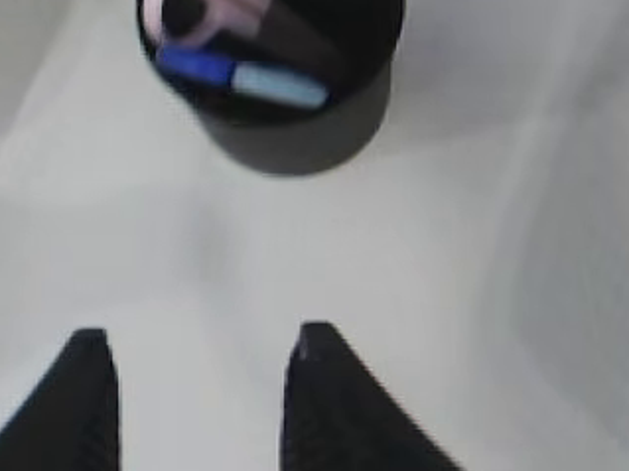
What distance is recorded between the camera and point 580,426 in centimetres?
37.0

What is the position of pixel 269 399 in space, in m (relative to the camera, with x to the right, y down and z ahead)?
(-0.018, 0.062, 0.377)

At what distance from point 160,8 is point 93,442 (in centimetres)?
22.0

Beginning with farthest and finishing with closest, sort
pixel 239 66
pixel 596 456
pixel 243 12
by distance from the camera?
pixel 596 456, pixel 243 12, pixel 239 66

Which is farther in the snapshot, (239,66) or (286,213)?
(286,213)

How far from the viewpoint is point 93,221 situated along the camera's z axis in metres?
0.39

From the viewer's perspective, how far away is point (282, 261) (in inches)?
15.09

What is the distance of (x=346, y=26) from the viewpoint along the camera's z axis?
326 mm

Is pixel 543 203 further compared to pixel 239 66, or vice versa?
pixel 543 203

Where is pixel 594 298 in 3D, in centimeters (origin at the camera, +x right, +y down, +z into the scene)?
(10.2, 2.2, 37.5)

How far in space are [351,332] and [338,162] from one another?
0.07 meters

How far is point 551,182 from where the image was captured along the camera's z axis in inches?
14.99

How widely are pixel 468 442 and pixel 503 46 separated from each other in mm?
152

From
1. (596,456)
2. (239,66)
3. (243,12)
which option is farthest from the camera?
(596,456)

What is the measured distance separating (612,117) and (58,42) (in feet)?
0.74

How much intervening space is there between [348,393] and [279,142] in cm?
21.5

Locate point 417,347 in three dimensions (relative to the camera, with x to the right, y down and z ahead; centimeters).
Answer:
(3.8, 4.2, 37.6)

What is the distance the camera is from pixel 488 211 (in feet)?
1.25

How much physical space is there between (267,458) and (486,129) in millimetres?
152

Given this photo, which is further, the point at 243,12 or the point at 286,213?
the point at 286,213

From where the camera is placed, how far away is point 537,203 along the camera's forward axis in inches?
14.97

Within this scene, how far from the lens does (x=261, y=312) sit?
0.38m

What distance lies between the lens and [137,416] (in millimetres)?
379
